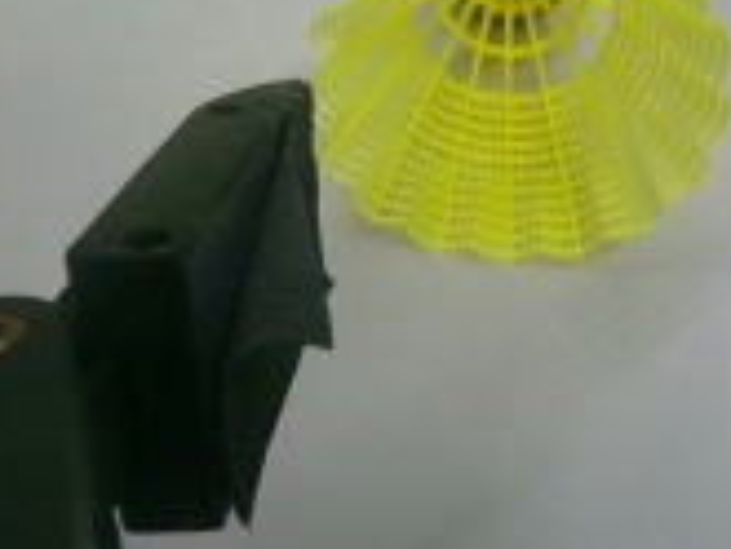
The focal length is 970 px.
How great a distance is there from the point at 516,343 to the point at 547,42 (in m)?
0.062

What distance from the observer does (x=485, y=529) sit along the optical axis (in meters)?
0.138

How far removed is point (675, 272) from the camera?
0.540 ft

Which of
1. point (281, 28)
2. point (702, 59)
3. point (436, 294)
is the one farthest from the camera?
point (281, 28)

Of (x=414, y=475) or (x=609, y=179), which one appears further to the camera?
(x=609, y=179)

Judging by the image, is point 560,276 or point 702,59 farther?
point 560,276

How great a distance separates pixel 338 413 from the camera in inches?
5.78

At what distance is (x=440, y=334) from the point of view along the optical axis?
0.509 ft

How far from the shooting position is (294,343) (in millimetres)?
110

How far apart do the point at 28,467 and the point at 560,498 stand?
92 mm

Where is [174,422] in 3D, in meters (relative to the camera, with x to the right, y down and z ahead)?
(-0.015, 0.012, 0.081)

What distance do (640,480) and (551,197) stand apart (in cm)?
5.2

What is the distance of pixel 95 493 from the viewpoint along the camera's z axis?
6.8 cm

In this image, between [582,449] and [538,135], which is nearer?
[582,449]

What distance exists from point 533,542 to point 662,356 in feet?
0.129

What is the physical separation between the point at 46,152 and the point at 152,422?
10.2cm

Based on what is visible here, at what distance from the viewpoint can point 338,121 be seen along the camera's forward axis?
6.15 inches

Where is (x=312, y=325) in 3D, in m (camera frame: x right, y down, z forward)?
(-0.005, 0.005, 0.108)

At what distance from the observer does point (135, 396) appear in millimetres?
81

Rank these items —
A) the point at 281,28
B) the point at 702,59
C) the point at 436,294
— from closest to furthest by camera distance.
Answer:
the point at 702,59
the point at 436,294
the point at 281,28

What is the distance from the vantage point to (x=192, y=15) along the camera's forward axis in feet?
0.629

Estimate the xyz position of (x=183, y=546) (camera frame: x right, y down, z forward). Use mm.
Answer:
(-23, 36, 136)
